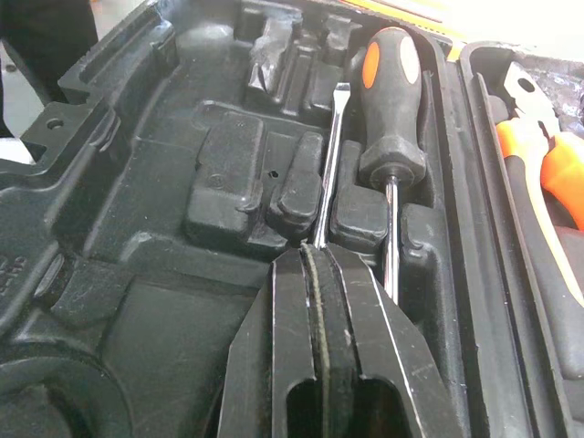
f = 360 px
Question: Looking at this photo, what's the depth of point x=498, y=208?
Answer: Point x=498, y=208 has a depth from the camera of 11.8cm.

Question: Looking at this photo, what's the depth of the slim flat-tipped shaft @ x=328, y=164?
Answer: The slim flat-tipped shaft @ x=328, y=164 has a depth from the camera of 12.8cm.

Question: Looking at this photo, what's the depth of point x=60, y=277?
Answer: Point x=60, y=277 has a depth from the camera of 9.4cm.

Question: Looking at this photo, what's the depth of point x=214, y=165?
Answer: Point x=214, y=165 has a depth from the camera of 11.8cm.

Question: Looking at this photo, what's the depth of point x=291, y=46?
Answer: Point x=291, y=46 has a depth from the camera of 17.7cm.

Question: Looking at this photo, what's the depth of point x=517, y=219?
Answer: Point x=517, y=219 has a depth from the camera of 11.2cm.

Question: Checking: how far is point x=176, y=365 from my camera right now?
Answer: The distance from the camera to point x=176, y=365 is 8.4cm.

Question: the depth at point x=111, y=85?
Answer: The range from the camera to point x=111, y=85 is 12.8cm.

